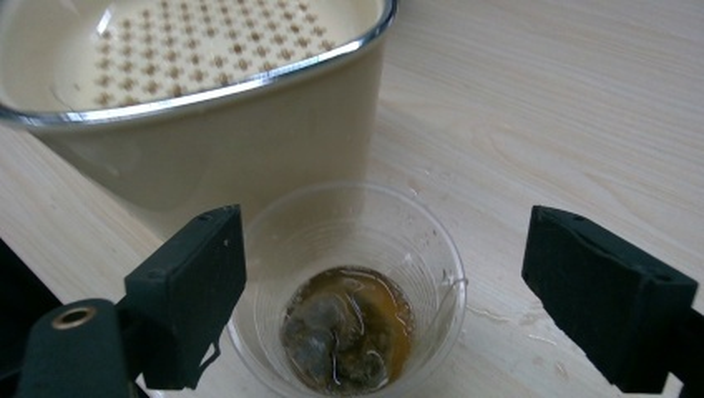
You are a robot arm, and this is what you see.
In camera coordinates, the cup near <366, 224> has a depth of 21.9 centimetres.
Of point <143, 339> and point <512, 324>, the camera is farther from point <512, 324>.
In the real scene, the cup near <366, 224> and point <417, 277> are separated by 4.3 centimetres, point to point.
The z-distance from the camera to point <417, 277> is 20.3 centimetres.
